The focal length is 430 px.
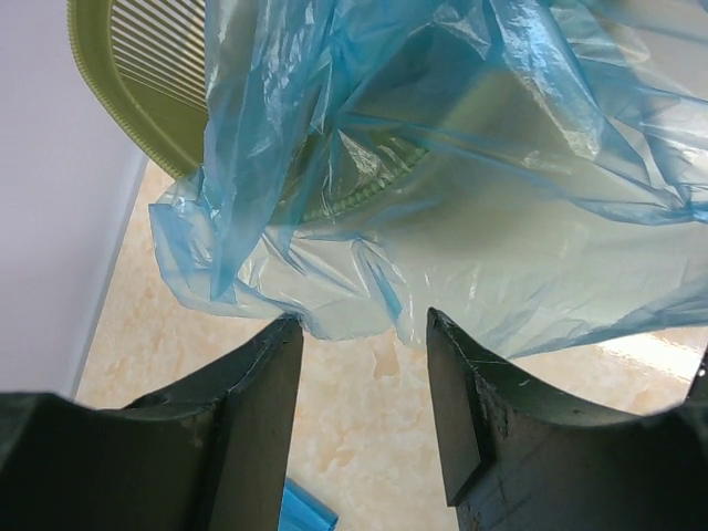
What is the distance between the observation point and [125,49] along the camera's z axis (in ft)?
0.796

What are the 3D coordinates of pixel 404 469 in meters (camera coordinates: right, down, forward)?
(0.045, 0.204, 0.431)

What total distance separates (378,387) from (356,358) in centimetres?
3.8

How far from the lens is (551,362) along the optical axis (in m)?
0.381

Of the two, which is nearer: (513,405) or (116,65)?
(513,405)

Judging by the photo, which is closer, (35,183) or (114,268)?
(35,183)

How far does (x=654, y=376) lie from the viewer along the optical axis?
1.139 ft

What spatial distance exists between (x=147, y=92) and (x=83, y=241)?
48.4 cm

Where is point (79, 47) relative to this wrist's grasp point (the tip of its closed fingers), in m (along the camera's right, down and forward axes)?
(-0.147, -0.134, 0.074)

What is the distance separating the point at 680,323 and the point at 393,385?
0.256m

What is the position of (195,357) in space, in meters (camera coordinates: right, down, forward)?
(-0.217, 0.121, 0.568)

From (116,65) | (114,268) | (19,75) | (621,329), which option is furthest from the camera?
(114,268)

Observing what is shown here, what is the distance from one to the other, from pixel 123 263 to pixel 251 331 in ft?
0.877

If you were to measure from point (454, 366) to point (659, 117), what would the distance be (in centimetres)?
34.5

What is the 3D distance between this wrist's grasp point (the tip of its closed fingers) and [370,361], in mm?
320

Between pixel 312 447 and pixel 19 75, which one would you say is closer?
pixel 312 447

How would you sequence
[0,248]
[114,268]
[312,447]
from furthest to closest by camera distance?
[114,268] > [0,248] > [312,447]

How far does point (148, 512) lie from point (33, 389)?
77.4 cm

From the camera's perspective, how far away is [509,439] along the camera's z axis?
0.211ft

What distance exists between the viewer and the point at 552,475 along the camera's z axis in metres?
0.055

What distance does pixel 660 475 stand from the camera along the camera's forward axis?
3.6cm

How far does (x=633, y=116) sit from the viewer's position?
0.336m

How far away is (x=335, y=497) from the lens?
1.513ft

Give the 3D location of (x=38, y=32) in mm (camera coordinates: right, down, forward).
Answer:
(-386, -280, 514)

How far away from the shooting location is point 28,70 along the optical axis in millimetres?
518

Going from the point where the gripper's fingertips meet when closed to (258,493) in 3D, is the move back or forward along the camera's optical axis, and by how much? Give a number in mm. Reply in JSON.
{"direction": "back", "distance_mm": 58}

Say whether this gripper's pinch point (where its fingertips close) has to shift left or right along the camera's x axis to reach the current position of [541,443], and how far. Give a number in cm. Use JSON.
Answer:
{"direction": "right", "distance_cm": 2.1}
